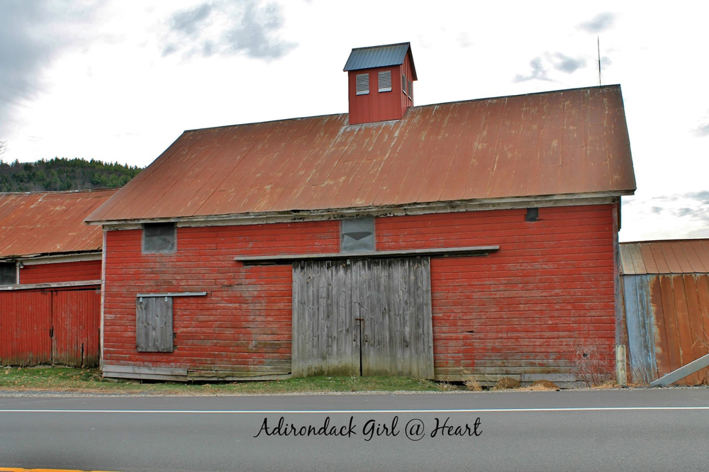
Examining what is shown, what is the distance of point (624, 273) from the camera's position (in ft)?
44.8

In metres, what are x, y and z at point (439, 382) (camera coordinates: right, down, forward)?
(1.88, 3.24, 14.59)

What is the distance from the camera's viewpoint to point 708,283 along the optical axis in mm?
13219

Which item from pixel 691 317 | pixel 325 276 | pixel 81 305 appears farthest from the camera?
pixel 81 305

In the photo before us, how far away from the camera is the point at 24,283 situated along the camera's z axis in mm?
20094

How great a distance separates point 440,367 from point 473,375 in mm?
731

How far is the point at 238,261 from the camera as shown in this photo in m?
16.3

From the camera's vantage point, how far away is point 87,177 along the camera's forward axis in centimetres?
6588

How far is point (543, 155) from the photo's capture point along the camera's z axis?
15695 mm

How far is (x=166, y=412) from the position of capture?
31.4ft

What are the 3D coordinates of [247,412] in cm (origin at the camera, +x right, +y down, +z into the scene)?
(-149, 247, 920)

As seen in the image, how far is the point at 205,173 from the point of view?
62.3 ft

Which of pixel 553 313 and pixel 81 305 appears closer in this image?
pixel 553 313

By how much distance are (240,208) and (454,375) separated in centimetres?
660

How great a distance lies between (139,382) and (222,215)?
499 cm

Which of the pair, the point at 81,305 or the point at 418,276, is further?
the point at 81,305

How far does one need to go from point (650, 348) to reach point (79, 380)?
1374 centimetres

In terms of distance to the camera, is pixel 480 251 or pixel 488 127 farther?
pixel 488 127

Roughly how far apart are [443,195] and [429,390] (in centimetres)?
440

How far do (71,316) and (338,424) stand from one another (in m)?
14.0

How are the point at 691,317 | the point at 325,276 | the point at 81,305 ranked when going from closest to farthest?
the point at 691,317 → the point at 325,276 → the point at 81,305

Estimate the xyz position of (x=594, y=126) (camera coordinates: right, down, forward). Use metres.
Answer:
(6.00, -2.74, 16.48)

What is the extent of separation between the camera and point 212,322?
16.5m
